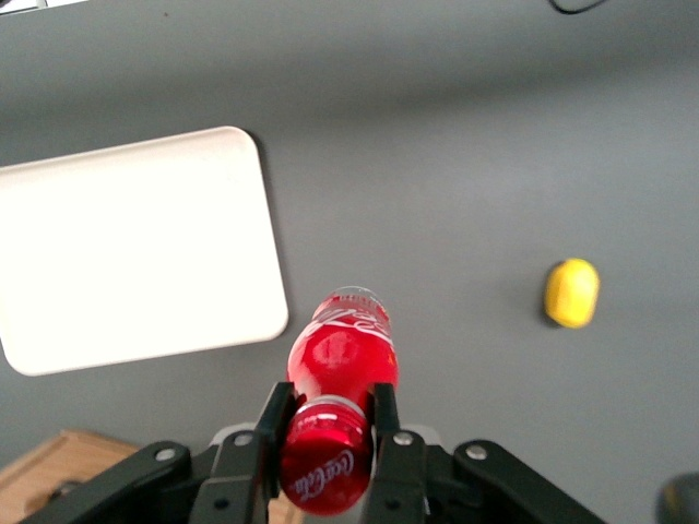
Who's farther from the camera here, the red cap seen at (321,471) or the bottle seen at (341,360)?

Looks like the bottle.

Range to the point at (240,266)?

Close to 20.4 inches.

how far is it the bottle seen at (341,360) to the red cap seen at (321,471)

Looks like 1.8 inches.

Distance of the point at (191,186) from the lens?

Roughly 20.0 inches.

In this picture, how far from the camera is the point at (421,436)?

Depth: 4.3 inches.

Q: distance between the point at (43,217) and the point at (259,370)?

approx 12.9 inches

